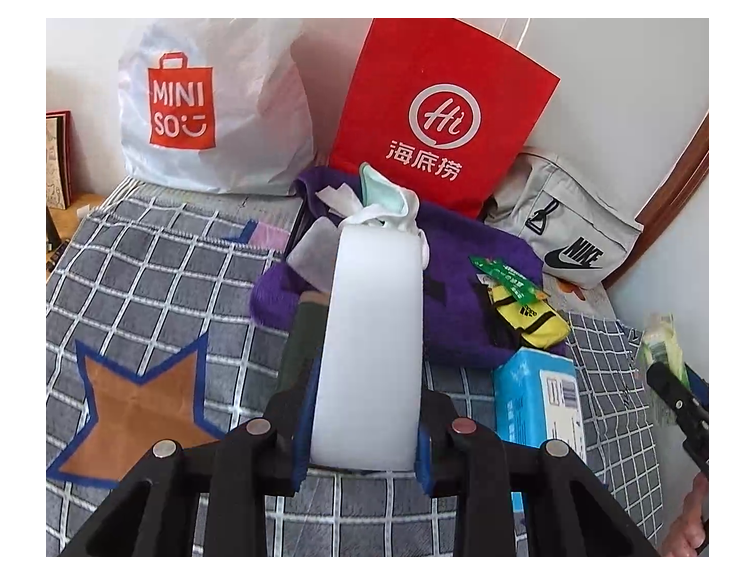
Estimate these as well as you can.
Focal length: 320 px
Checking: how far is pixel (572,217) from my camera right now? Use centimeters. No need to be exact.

The distance from the camera to pixel (572,217) is 41 centimeters.

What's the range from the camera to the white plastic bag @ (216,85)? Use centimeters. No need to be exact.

The camera sees the white plastic bag @ (216,85) at a depth of 20 centimeters.

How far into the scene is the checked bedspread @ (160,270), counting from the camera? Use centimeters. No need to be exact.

Looking through the camera, the checked bedspread @ (160,270) is about 25 centimeters away.

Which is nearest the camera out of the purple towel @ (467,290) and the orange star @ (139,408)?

Looking at the purple towel @ (467,290) and the orange star @ (139,408), the camera sits closer to the orange star.

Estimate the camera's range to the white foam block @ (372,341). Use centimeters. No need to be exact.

In this image, the depth of the white foam block @ (372,341) is roughly 9 centimeters.

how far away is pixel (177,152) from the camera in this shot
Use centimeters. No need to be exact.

Along the camera's viewing axis, pixel (177,152) is 26 centimeters out.

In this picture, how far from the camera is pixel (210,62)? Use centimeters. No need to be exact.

In this image, the depth of pixel (210,62) is roughly 19 centimeters.

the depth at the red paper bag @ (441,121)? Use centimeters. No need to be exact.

The red paper bag @ (441,121) has a depth from the camera of 33 centimeters.

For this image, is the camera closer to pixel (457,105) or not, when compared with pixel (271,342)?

no

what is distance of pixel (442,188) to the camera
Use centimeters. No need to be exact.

Pixel (442,188) lies at roughly 40 centimeters from the camera.

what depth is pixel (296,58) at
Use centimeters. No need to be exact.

From where the picture was taken, pixel (296,58) is about 34 centimeters away.

